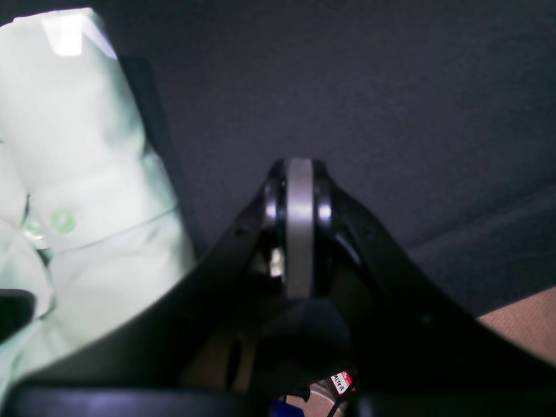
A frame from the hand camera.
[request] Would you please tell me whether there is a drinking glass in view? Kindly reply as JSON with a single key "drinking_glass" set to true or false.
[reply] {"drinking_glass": false}
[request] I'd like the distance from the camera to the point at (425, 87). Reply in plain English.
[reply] About 19.5cm from the camera.
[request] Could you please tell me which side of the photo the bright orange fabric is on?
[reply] The left, but it's pale mint, not orange.
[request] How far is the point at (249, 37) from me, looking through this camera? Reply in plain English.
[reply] Roughly 20.8cm from the viewpoint.
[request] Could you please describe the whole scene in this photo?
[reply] A pale mint-coloured piece of fabric with light green round fasteners lies at the left on a wide, dark surface. Dark, blurry gripper parts reach in from the bottom of the view. At the lower right, a patch of brownish-pink surface shows beyond the dark area's edge, with some cables and a small red and white label near the bottom.
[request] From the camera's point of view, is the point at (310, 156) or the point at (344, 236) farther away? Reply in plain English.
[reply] It's the point at (310, 156).
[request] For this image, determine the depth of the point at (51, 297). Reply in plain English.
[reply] Around 21.8cm.
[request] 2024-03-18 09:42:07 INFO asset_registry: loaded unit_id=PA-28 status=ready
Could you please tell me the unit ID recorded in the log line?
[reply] PA-28
